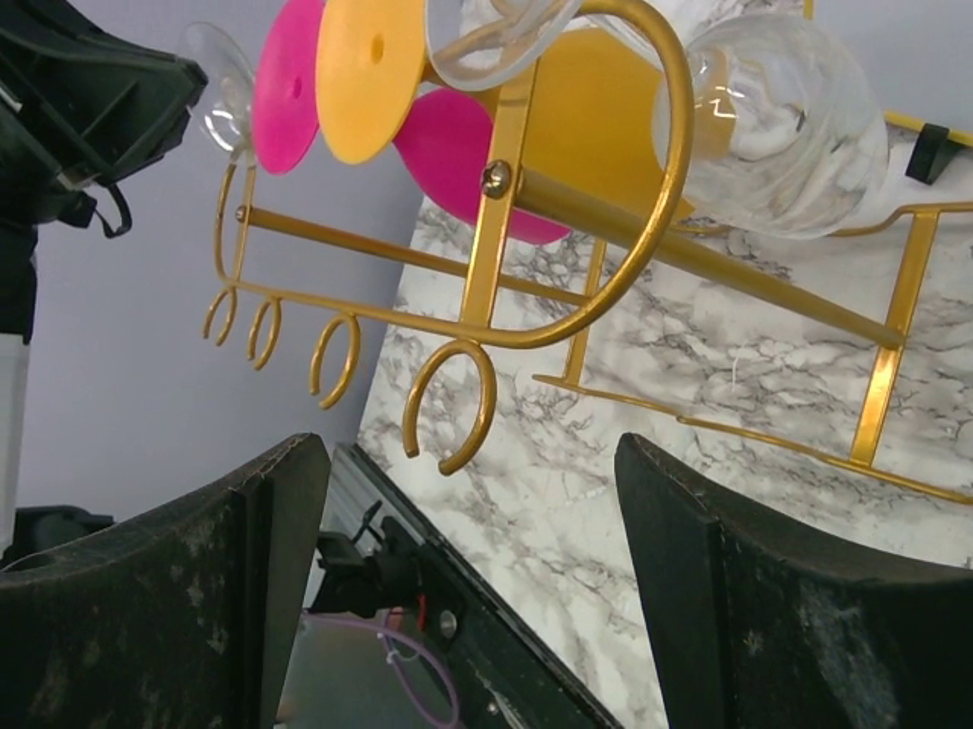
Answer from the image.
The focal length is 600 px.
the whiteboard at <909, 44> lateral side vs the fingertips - right
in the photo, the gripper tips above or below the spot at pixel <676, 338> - below
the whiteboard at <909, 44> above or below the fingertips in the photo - above
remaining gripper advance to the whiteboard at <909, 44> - 29.4 cm
